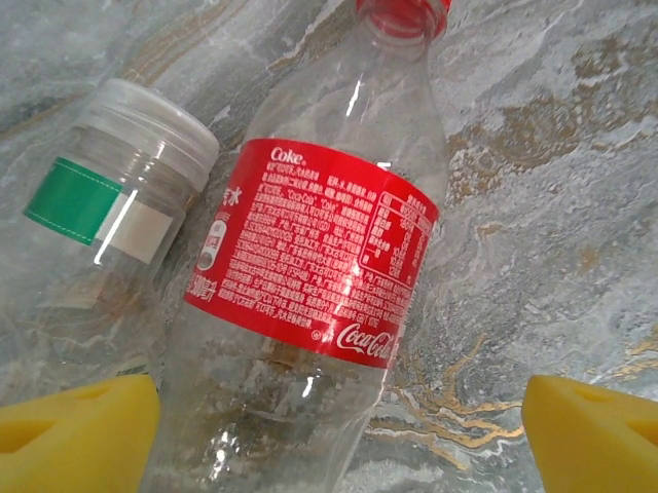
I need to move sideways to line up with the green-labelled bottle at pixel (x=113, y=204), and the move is 0.062 m left.
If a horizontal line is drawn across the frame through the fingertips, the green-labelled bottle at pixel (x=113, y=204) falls above it.
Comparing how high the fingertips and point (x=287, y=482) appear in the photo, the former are higher.
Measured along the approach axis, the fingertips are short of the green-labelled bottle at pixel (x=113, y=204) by 0.034 m.
